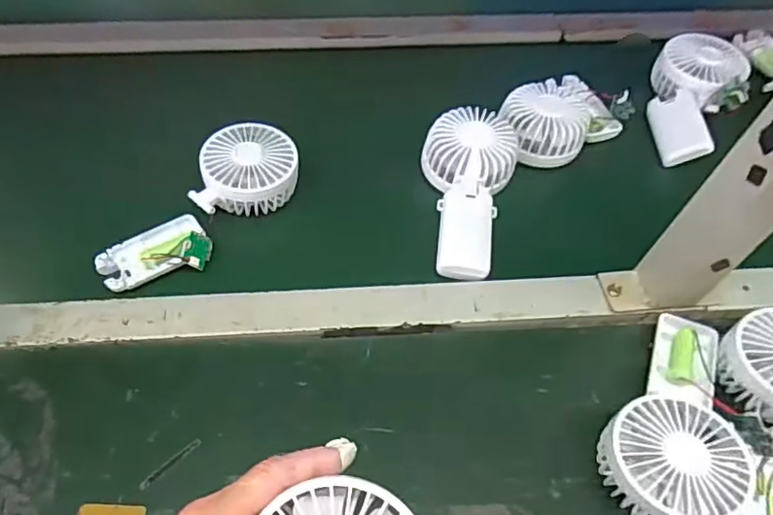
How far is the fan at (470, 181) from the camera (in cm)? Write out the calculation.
Edges: (481, 108), (440, 276)
Physical size ≈ 16.0 cm
Size in pixels = √((481 − 440)² + (276 − 108)²) = 173 px
Focal length ≈ 570 px
Distance from the camera = focal length × physical size / size in pixels = 570 × 16.0 / 173 = 52.7 cm
